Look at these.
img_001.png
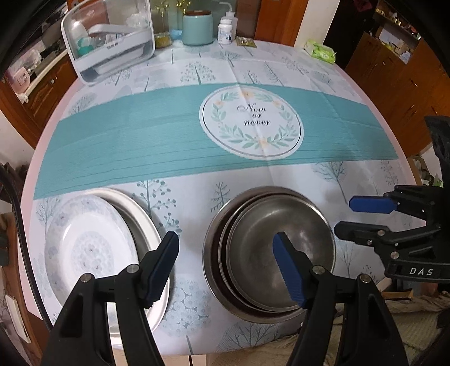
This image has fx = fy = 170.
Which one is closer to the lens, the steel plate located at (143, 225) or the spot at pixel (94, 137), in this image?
steel plate located at (143, 225)
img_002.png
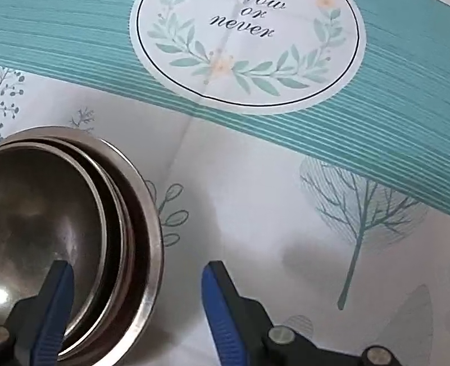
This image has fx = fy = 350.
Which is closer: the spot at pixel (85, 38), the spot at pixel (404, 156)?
spot at pixel (404, 156)
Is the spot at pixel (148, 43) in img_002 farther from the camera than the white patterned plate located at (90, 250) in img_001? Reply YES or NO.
YES
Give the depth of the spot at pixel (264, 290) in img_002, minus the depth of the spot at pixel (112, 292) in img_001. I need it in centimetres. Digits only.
14.0
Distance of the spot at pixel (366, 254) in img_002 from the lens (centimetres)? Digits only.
20.5
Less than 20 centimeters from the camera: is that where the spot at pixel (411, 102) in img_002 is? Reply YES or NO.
NO
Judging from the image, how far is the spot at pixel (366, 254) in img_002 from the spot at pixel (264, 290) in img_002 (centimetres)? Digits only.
7.0
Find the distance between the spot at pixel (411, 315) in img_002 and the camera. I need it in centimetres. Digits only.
19.1
